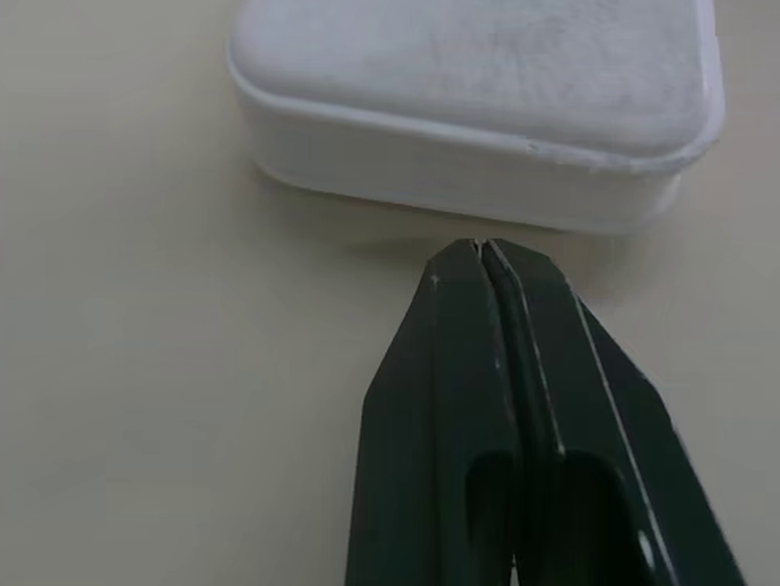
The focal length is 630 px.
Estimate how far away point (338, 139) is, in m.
0.09
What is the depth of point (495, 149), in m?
0.09
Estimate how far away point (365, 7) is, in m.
0.09
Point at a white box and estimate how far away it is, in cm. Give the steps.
Pixel: (493, 24)
Opposite edges: (232, 33), (714, 33)
Span in pixels = 714 - 232 = 482 px
Actual span: about 7.2 cm
Distance = focal length * actual span / span in pixels = 630 * 7.2 / 482 = 9.4 cm
